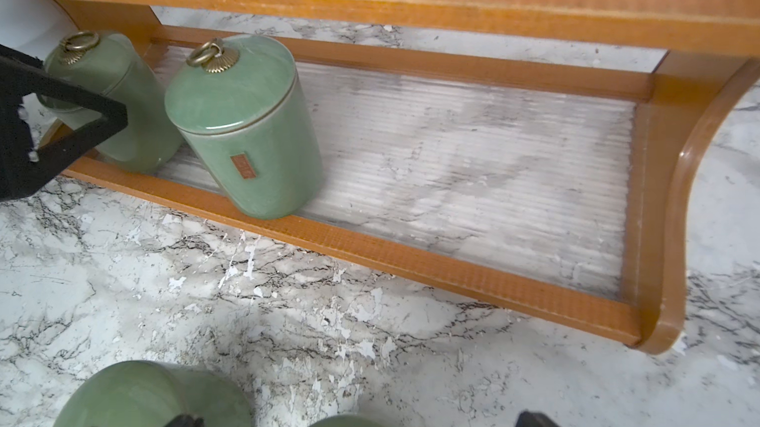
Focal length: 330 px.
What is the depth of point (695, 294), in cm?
20.6
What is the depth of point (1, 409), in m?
0.26
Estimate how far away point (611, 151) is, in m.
0.25
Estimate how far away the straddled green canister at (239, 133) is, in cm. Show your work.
Real size ~ 6.9 cm
Endpoints: (202, 161), (301, 89)
Size in pixels = sqrt((301 - 202)**2 + (161 - 89)**2) = 122 px
Depth = focal length * real size / size in pixels = 330 * 6.9 / 122 = 18.7 cm
